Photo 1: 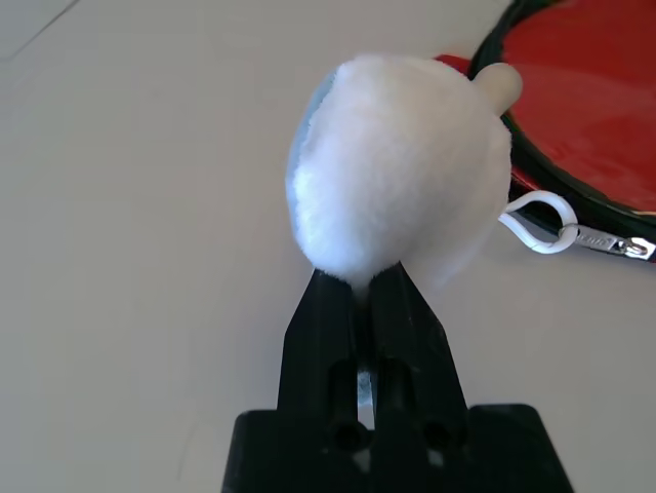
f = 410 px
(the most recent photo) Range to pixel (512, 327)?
7.1 inches.

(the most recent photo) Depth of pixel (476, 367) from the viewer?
7.0 inches.

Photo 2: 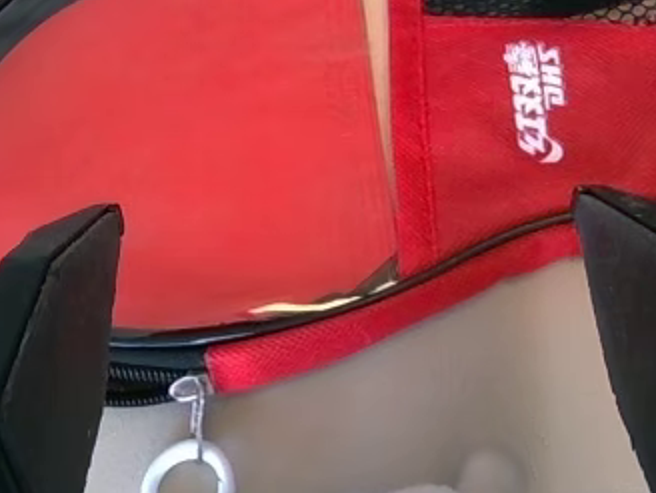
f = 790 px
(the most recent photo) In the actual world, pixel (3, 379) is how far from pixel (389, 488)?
5.5 inches.

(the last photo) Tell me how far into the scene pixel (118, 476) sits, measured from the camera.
8.5 inches.

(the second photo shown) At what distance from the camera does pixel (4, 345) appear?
3.4 inches.

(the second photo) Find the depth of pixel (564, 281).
8.7 inches.

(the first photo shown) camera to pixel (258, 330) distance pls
7.9 inches.

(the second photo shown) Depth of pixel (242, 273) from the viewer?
8.6 inches.

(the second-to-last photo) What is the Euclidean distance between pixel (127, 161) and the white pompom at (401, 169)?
8.7 inches.

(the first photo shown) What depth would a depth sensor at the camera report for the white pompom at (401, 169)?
4.0 inches.

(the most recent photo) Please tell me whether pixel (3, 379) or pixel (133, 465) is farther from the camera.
Pixel (133, 465).

